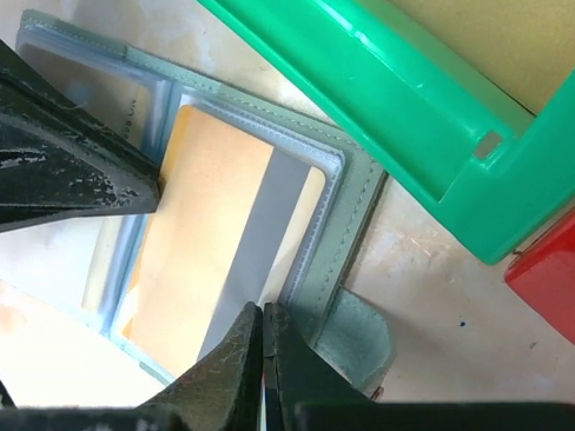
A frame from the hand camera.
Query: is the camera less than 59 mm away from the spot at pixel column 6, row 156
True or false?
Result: False.
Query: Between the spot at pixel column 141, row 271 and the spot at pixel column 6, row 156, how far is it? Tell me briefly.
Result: Around 56 mm.
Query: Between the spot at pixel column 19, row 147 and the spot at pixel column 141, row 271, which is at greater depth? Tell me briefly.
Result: The more distant is the spot at pixel column 141, row 271.
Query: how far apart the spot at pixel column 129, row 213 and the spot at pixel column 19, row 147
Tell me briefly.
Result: About 37 mm, straight-line.
